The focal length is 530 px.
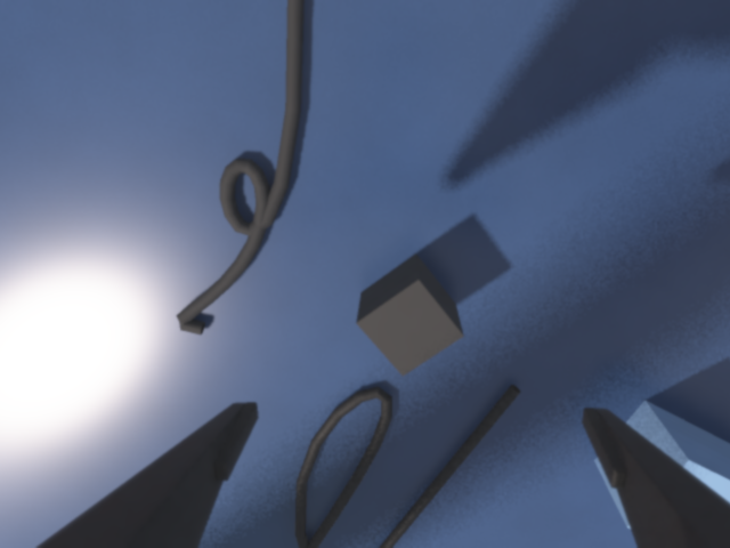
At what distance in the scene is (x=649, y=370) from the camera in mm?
186

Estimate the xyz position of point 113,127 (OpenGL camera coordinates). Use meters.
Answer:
(-0.074, 0.044, -0.166)

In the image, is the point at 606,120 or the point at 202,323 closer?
the point at 606,120

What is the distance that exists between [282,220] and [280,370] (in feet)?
0.182

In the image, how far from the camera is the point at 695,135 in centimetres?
15.6

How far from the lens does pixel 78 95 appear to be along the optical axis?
0.163m

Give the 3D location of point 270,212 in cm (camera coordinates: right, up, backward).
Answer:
(-2.9, 1.9, -16.8)

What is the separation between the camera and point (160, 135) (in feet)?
0.545

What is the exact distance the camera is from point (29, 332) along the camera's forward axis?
19.4 cm

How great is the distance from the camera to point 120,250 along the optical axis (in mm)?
181

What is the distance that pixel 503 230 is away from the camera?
0.170 metres

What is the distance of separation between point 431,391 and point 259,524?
93 millimetres

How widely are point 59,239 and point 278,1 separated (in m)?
0.102

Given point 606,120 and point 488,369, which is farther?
point 488,369

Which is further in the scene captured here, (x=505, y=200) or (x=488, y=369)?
(x=488, y=369)

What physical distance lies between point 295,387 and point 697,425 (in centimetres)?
15.3

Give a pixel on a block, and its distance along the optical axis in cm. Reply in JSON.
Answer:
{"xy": [408, 315], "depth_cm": 15.8}

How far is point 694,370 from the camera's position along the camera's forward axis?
7.30 inches
